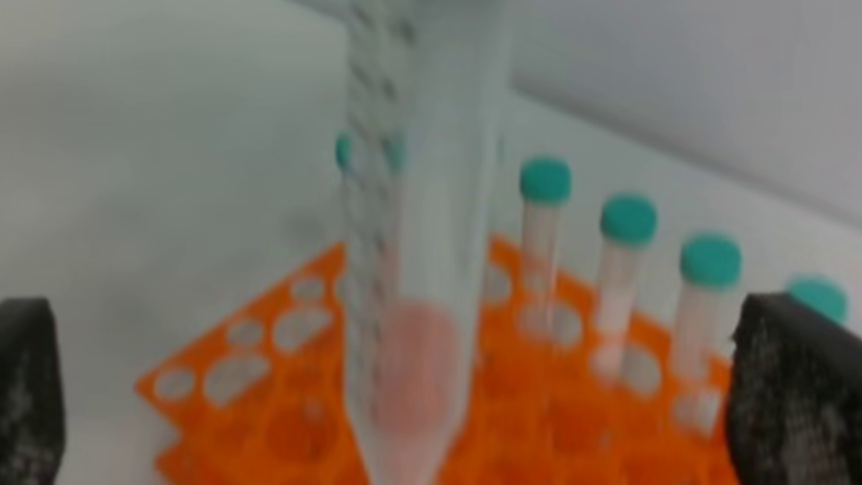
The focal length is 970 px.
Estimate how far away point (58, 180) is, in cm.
58.8
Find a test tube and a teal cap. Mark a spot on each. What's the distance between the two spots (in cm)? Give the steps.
Test tube: pixel (627, 217), depth ~ 39.2 cm
Teal cap: pixel (711, 258), depth ~ 37.6 cm
Offset across the image ~ 3.1 cm
Depth offset = 39.2 - 37.6 = 1.6 cm
Straight-line distance = sqrt(offset across the image**2 + depth offset**2) = sqrt(3.1**2 + 1.6**2) = 3.5 cm
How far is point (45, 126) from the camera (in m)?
0.636
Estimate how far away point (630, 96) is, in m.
0.611
